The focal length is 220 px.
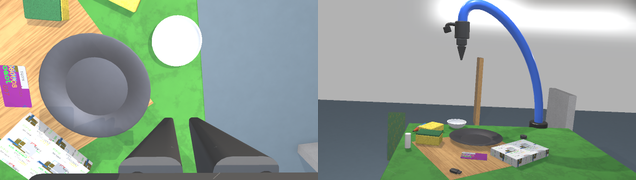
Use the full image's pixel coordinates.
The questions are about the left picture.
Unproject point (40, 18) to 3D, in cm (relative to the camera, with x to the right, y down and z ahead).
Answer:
(-18.9, -11.3, 34.9)

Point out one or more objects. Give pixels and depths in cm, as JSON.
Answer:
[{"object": "card", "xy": [15, 86], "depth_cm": 42.9}, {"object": "box", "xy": [40, 150], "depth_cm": 45.0}, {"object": "bowl", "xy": [177, 40], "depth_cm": 40.1}, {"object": "plate", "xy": [94, 85], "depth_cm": 42.7}]

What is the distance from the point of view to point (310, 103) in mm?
1371

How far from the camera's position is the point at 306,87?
1.33m

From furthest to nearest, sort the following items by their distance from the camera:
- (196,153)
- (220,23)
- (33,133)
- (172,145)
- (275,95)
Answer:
1. (275,95)
2. (220,23)
3. (33,133)
4. (196,153)
5. (172,145)

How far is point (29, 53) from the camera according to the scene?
40.8cm

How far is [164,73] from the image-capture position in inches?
16.77

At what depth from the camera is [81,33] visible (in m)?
0.40

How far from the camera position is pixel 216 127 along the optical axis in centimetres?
141.7

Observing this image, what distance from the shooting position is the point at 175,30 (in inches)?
15.52

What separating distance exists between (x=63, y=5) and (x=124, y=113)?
220 mm

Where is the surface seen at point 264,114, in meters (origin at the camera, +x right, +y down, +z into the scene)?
(0.666, 0.158, 1.393)

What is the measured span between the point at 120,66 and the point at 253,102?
116.2cm

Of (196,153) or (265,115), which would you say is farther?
(265,115)

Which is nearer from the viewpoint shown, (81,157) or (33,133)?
(33,133)

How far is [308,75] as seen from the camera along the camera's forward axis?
1307 millimetres

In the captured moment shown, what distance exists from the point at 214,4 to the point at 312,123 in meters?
1.00

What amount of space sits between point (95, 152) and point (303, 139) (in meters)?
1.49
